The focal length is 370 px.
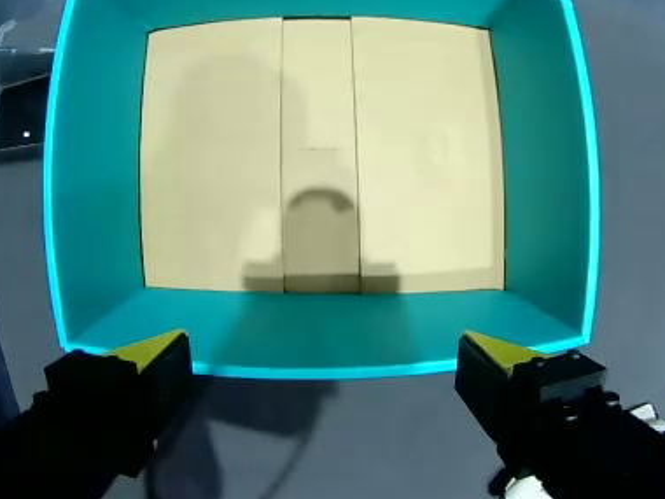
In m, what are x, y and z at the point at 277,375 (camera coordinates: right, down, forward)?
(-0.032, 0.075, 0.208)

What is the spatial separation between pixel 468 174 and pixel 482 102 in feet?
0.24

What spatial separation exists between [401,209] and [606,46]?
13.53 inches

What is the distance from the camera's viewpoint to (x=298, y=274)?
1.101 feet

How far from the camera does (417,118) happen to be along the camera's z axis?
31.9 centimetres

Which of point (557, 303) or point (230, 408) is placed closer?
point (557, 303)

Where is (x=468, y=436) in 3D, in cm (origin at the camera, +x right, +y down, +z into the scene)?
(15.4, 22.2, 37.2)

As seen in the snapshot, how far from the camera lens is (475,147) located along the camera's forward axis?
324mm

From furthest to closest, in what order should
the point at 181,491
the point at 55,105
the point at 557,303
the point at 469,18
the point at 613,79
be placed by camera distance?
the point at 181,491 → the point at 613,79 → the point at 469,18 → the point at 557,303 → the point at 55,105

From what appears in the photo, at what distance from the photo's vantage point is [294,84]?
0.31 metres

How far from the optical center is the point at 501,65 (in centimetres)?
30.0

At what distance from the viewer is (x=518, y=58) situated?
0.26 m

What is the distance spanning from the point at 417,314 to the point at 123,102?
0.31 metres

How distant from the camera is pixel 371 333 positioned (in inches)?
10.05

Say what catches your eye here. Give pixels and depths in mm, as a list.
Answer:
- empty teal shoebox [321,146]: 322 mm

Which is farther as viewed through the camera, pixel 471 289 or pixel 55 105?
pixel 471 289

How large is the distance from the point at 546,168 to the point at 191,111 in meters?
0.32

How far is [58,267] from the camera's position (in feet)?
0.67
